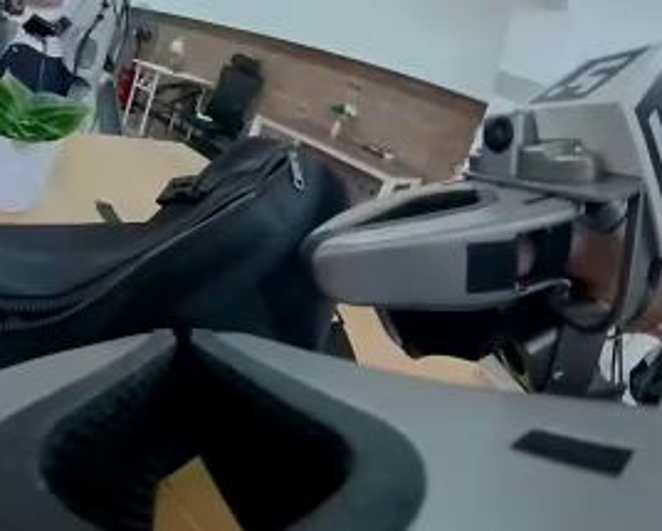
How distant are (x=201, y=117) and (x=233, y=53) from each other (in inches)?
33.63

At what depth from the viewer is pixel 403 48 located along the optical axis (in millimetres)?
2725

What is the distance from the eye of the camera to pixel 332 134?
10.179 ft

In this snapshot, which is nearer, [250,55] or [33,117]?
[33,117]

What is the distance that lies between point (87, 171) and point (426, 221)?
546 millimetres

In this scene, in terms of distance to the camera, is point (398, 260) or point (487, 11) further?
point (487, 11)

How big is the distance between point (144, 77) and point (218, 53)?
2.842 feet

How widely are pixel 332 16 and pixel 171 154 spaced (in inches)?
110.92

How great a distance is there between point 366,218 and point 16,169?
348 mm

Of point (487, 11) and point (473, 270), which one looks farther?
point (487, 11)

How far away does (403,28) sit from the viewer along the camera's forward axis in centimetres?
267.2

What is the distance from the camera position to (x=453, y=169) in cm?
289.1

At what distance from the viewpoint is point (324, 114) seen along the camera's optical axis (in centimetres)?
315.6

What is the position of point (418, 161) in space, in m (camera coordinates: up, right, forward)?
(0.763, 0.700, 2.968)

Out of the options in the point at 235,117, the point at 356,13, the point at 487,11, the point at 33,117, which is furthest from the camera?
the point at 235,117

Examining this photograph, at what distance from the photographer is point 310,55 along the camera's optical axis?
10.055 ft

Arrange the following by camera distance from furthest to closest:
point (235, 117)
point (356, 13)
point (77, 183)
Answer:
point (235, 117), point (356, 13), point (77, 183)

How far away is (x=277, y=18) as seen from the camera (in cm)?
301.9

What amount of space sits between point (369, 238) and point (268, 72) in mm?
3634

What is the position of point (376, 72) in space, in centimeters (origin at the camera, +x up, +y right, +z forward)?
(151.1, 45.6, 290.1)

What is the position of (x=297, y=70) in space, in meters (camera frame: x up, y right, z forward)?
(1.744, -0.209, 3.142)

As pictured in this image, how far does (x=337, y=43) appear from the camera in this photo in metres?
2.901

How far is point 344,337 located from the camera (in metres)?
0.385
